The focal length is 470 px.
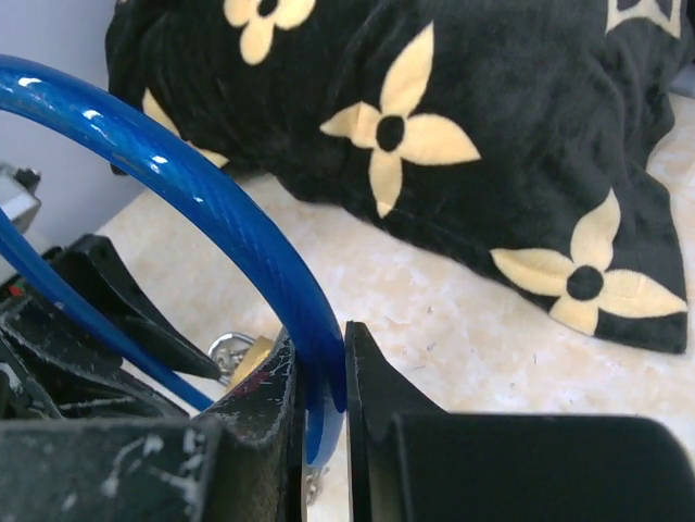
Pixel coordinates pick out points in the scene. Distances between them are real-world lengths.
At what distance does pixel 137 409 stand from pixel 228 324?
0.820 ft

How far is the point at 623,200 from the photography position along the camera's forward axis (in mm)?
410

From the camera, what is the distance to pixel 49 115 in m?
0.09

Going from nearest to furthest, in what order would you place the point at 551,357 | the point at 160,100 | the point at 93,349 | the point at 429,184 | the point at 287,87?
1. the point at 93,349
2. the point at 551,357
3. the point at 429,184
4. the point at 287,87
5. the point at 160,100

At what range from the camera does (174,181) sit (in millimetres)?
89

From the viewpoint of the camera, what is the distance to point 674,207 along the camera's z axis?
1.445 ft

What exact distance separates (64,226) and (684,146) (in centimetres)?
80.9

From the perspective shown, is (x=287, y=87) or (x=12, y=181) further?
(x=287, y=87)

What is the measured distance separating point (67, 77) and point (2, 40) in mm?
635

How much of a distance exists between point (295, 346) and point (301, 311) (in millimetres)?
11

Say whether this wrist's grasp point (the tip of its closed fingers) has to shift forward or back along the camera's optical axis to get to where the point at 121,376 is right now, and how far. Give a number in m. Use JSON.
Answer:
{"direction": "forward", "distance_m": 0.129}

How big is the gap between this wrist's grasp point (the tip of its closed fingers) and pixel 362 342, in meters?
0.03

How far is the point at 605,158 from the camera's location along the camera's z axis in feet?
1.30

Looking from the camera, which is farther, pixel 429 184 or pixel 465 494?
pixel 429 184

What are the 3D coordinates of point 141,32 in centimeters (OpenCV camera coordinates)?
(-23.5, -26.1, 53.3)

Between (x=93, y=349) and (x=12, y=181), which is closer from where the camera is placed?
(x=12, y=181)

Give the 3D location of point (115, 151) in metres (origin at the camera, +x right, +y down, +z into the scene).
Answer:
(-0.044, -0.021, 0.089)

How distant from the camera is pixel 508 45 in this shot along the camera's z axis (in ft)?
1.26

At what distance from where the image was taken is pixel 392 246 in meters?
0.52

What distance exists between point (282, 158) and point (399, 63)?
0.643 feet

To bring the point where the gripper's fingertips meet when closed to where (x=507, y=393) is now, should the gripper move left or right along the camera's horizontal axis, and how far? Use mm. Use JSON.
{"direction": "right", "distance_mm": 140}

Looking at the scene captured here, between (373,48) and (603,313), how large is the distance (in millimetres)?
302

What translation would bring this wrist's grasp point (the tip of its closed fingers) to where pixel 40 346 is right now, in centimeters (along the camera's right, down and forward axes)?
(-16.3, 2.5, 10.5)

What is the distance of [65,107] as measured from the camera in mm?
88

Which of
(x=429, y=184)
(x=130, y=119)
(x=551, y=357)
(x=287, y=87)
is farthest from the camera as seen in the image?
(x=287, y=87)

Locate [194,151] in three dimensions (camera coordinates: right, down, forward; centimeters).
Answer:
(-3.0, -2.1, 9.3)

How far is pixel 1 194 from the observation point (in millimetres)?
247
